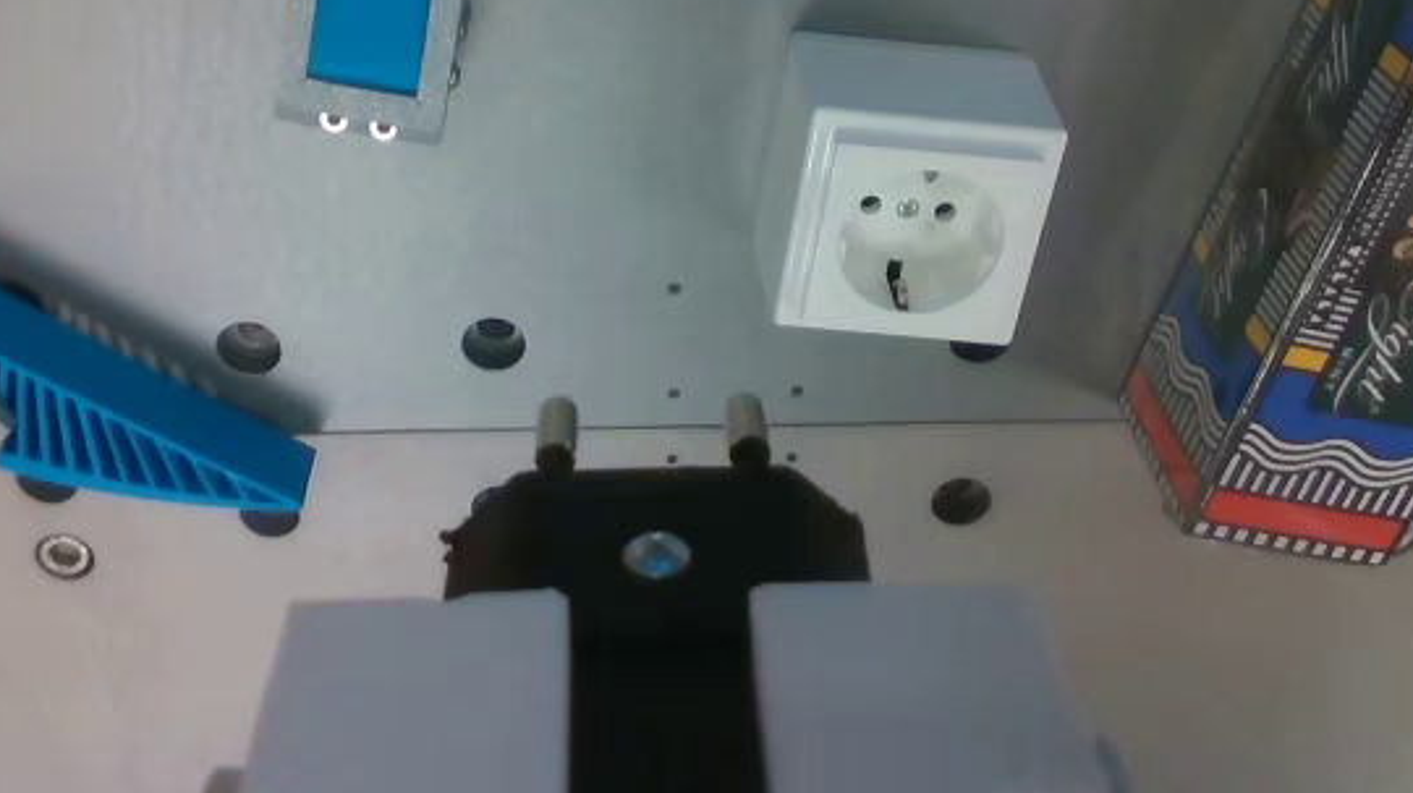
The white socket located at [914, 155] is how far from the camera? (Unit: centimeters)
37.0 cm.
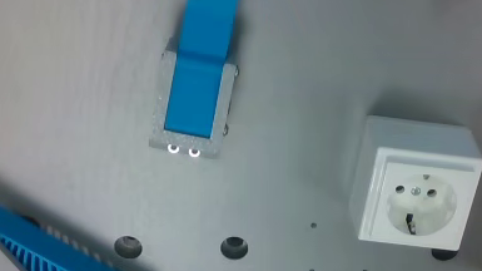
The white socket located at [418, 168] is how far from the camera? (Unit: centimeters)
42.0 cm.
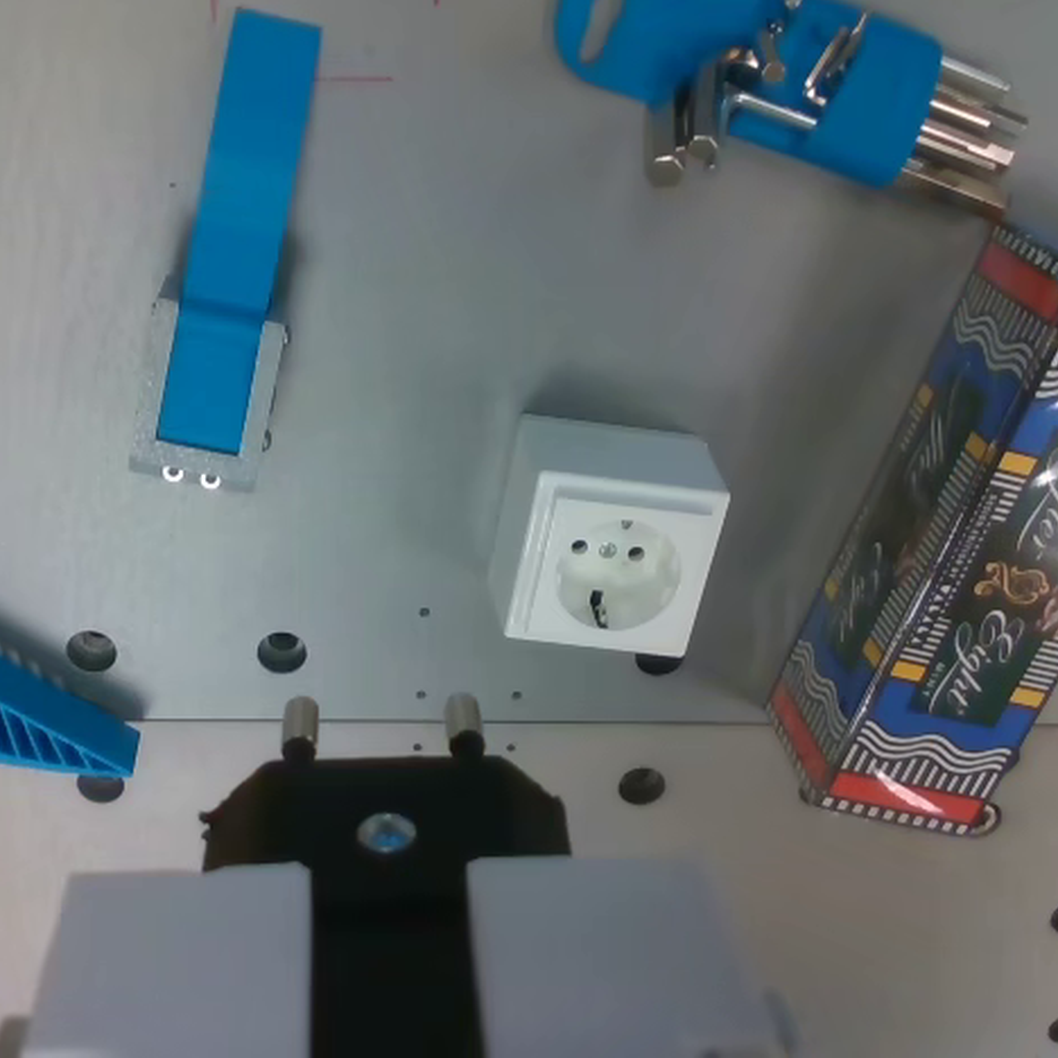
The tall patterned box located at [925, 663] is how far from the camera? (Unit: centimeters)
43.6 cm.
